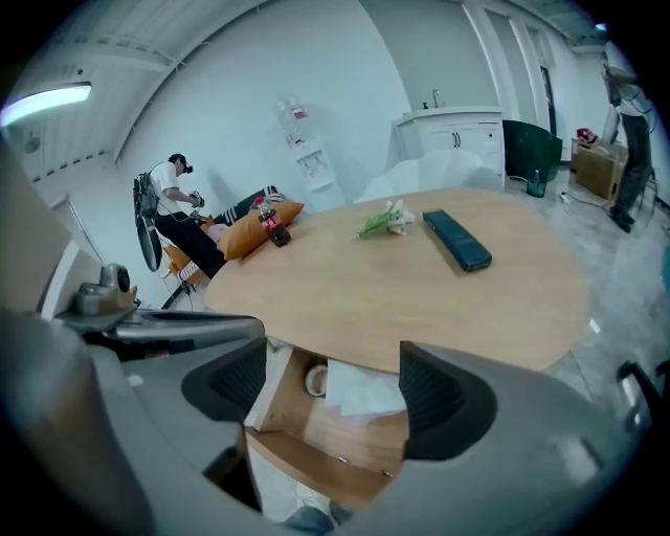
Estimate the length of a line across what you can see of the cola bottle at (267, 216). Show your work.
Physical size: about 15.6 cm
Edges: (257, 198), (284, 244)
Size in pixels = sqrt((284 - 257)^2 + (244 - 198)^2) = 53 px
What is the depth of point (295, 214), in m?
0.609
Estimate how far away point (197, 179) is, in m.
1.481
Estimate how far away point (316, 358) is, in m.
0.270
